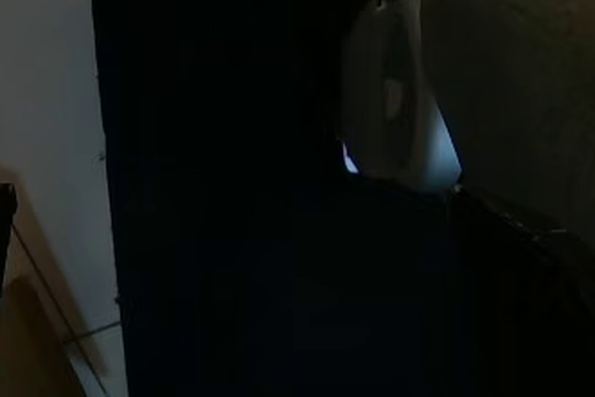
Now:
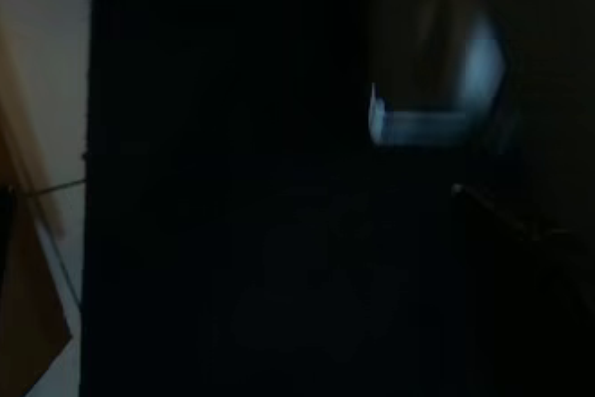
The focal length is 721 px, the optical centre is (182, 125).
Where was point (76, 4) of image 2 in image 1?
[95, 169]
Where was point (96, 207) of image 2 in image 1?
[135, 346]
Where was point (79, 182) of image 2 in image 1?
[116, 324]
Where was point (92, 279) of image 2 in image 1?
out of view
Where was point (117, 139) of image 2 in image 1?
[148, 284]
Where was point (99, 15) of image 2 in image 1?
[117, 177]
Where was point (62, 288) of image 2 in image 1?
out of view
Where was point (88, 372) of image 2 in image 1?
out of view
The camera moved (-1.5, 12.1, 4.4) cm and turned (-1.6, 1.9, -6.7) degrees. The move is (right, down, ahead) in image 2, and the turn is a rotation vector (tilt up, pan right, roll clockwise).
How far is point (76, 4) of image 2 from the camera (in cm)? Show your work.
In image 1: (95, 169)
Lens distortion: small
Corrected for the turn = (95, 169) rotated by (1.6, -1.9, 6.7) degrees = (67, 137)
Disparity in y = 137 − 4 = 133 px
Pixels from centre = 137 − 125 = 12 px
Depth = (focal length × move down − pixels from centre × move ahead) ÷ disparity = (721 × 12.1 − 12 × 4.4) ÷ 133 = (8724.1 − 52.8) ÷ 133 = 8671.3 ÷ 133 = 65.2 cm
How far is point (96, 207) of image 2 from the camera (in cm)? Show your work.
In image 1: (135, 346)
Lens distortion: small
Corrected for the turn = (135, 346) rotated by (1.6, -1.9, 6.7) degrees = (87, 317)
Disparity in y = 317 − 207 = 110 px
Pixels from centre = 317 − 125 = 192 px
Depth = (focal length × move down − pixels from centre × move ahead) ÷ disparity = (721 × 12.1 − 192 × 4.4) ÷ 110 = (8724.1 − 844.8) ÷ 110 = 7879.3 ÷ 110 = 71.6 cm
